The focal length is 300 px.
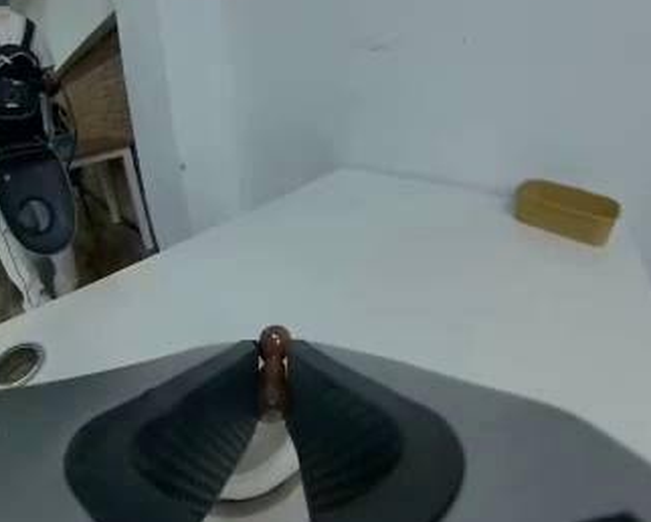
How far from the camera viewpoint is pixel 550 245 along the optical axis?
16.60 inches

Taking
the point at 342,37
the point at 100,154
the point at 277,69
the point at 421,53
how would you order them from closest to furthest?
the point at 421,53 → the point at 342,37 → the point at 277,69 → the point at 100,154

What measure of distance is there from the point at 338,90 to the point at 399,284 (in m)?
0.51

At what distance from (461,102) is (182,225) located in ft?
3.15

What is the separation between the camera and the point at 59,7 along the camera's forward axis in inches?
48.37

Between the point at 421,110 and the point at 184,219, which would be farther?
the point at 184,219

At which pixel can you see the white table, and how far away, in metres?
(433, 284), 0.371 metres

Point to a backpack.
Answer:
[5, 112]

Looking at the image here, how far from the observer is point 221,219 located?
1070 mm

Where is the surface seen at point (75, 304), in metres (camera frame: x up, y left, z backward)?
(-0.070, 0.305, -0.310)

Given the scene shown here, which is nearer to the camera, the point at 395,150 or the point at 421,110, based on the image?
the point at 421,110

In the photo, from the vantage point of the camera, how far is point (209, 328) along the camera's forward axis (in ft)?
1.00

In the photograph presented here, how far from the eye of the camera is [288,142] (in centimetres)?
81.2

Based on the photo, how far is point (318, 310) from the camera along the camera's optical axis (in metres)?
0.34

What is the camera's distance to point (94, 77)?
5.006ft

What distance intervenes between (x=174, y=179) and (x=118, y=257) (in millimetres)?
1226

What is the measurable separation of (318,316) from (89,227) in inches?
105.62

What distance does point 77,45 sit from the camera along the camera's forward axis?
123.6 centimetres

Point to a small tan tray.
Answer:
[567, 211]

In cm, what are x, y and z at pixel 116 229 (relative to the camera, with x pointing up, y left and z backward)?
(19.1, 167.5, -210.1)
